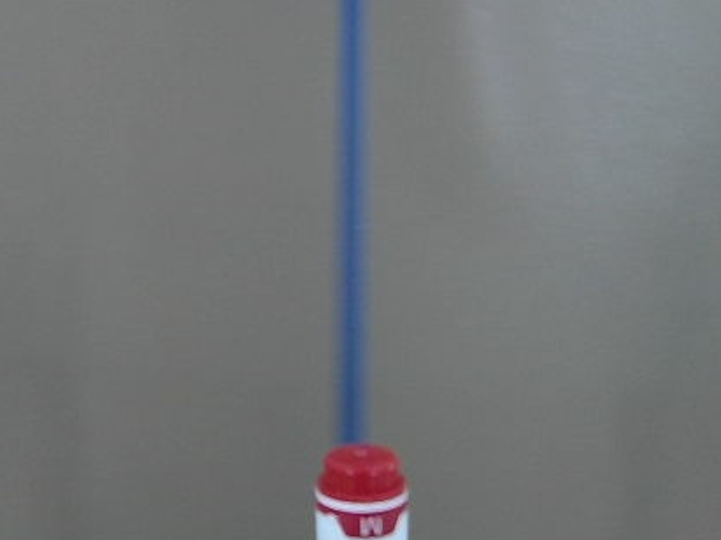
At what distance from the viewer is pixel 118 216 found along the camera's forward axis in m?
0.32

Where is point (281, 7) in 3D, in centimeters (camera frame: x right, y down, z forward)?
(-3.5, -11.4, 35.8)

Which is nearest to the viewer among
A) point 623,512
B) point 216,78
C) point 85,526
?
point 85,526

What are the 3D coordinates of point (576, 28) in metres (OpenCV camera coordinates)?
(0.096, -0.108, 0.376)

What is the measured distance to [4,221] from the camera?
1.027ft

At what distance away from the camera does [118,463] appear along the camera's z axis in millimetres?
293

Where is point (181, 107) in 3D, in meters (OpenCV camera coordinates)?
(-0.075, -0.068, 0.338)

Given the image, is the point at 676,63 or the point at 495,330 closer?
the point at 495,330

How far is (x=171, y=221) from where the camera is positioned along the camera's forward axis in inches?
12.72

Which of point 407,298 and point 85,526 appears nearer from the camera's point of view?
point 85,526

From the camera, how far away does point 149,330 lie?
30.9 cm

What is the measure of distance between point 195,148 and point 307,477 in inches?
5.54

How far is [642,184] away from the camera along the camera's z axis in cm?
35.8

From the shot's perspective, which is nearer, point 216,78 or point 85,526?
point 85,526

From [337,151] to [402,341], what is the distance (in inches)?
3.31

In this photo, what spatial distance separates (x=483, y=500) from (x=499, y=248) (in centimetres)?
10.2

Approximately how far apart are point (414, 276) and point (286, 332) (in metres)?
0.06

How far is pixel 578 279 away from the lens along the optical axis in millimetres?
341

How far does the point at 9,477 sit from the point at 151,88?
16.6 centimetres

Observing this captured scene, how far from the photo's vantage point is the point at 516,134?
0.36m

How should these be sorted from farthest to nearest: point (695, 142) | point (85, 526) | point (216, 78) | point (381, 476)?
point (695, 142)
point (216, 78)
point (85, 526)
point (381, 476)

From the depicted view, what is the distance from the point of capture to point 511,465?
31.5cm

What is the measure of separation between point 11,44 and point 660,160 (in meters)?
0.28
